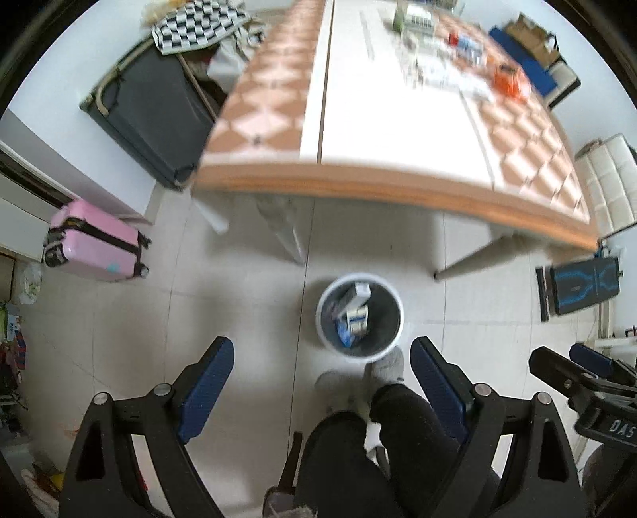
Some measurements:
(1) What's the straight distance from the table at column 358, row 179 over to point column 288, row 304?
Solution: approx. 72.5 centimetres
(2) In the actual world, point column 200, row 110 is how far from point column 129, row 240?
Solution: approx. 66.3 centimetres
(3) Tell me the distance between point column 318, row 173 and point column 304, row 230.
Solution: approx. 73.9 centimetres
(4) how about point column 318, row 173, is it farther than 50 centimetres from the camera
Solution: no
